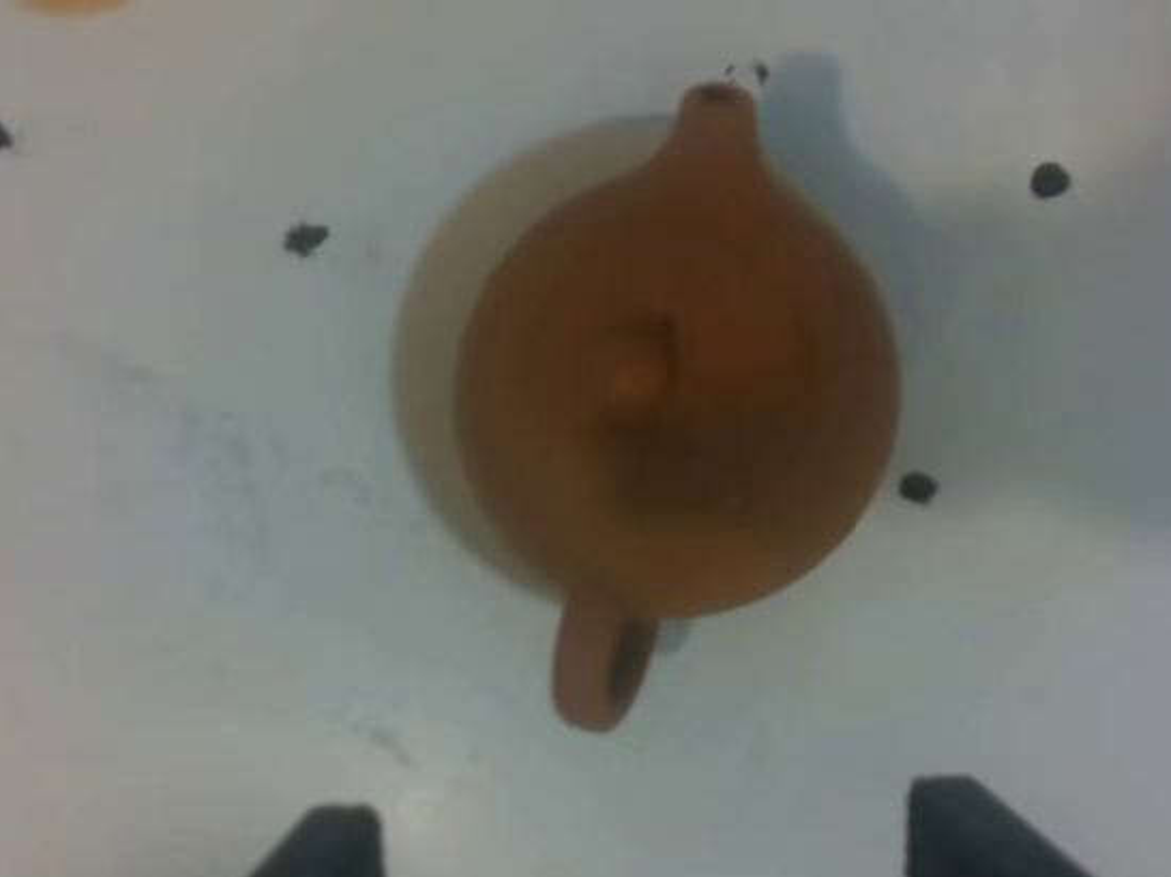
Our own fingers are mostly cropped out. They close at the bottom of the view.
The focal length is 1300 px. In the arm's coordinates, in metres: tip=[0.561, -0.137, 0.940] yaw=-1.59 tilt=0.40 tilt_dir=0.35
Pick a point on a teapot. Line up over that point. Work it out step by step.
Teapot: at (678, 395)
Going straight down, the gripper lands at: (688, 625)
Gap right in the picture: about 0.001 m
Gap up in the picture: about 0.048 m
Picture right, in the arm's axes = (cos(yaw), sin(yaw)) = (cos(-1.59), sin(-1.59)) = (-0.019, -1.000)
Picture up, in the arm's axes = (-sin(yaw), cos(yaw)) = (1.000, -0.019)
Move = gap right * picture right + gap up * picture up = 0.001 * (-0.019, -1.000) + 0.048 * (1.000, -0.019) = (0.048, -0.002) m
Goal = tip + move = (0.561, -0.137) + (0.048, -0.002) = (0.609, -0.139) m
Distance to move = sqrt(0.048^2 + (-0.002)^2) = 0.048 m
Lined up already (within 0.02 m)? 0.048 >= 0.02, so no
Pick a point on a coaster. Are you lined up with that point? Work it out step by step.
Coaster: at (434, 365)
Going straight down, the gripper lands at: (688, 625)
Gap right in the picture: about -0.059 m
Gap up in the picture: about 0.060 m
Picture right, in the arm's axes = (cos(yaw), sin(yaw)) = (cos(-1.59), sin(-1.59)) = (-0.019, -1.000)
Picture up, in the arm's axes = (-sin(yaw), cos(yaw)) = (1.000, -0.019)
Move = gap right * picture right + gap up * picture up = -0.059 * (-0.019, -1.000) + 0.060 * (1.000, -0.019) = (0.061, 0.058) m
Goal = tip + move = (0.561, -0.137) + (0.061, 0.058) = (0.622, -0.079) m
Distance to move = sqrt(0.061^2 + 0.058^2) = 0.084 m
Lined up (within 0.02 m)? 0.084 >= 0.02, so no
